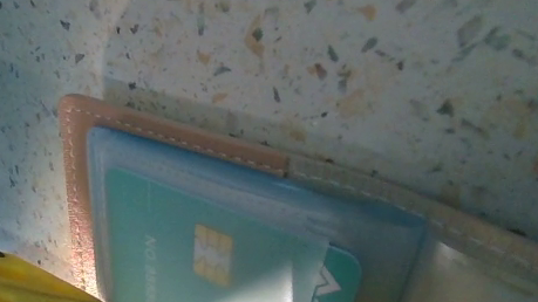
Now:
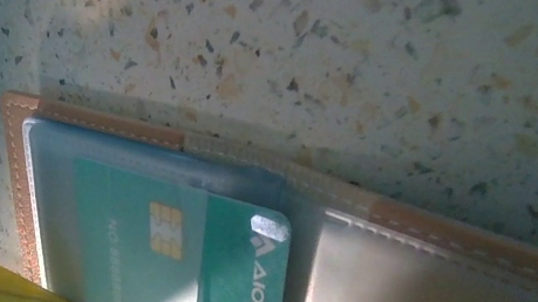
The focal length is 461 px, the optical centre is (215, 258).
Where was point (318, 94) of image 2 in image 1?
[481, 121]
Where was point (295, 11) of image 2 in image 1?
[464, 14]
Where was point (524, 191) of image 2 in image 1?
out of view
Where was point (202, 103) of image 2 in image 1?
[314, 122]
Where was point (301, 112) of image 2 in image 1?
[454, 142]
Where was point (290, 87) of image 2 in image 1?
[441, 110]
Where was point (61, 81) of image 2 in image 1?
[131, 85]
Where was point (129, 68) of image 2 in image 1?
[220, 74]
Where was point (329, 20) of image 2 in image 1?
[514, 28]
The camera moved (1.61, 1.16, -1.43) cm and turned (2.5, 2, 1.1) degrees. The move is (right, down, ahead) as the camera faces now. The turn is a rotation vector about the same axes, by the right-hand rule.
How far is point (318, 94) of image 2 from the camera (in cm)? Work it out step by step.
Match in image 1: (481, 121)
Lens distortion: small
Without the rotation = (481, 121) rotated by (-2.5, -2, -1.1) degrees = (455, 140)
Disparity in x = 455 - 318 = 137 px
Pixels from centre = 455 - 215 = 240 px
Depth = (focal length × move right - pixels from centre × move ahead) / disparity = (461 × 1.61 - 240 × (-1.43)) / 137 = (742.21 - (-343.2)) / 137 = 1085.41 / 137 = 7.9 cm
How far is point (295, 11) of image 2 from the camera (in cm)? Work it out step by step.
Match in image 1: (464, 14)
Lens distortion: small
Without the rotation = (464, 14) rotated by (-2.5, -2, -1.1) degrees = (434, 39)
Disparity in x = 434 - 295 = 139 px
Pixels from centre = 434 - 215 = 219 px
Depth = (focal length × move right - pixels from centre × move ahead) / disparity = (461 × 1.61 - 219 × (-1.43)) / 139 = (742.21 - (-313.17)) / 139 = 1055.38 / 139 = 7.6 cm
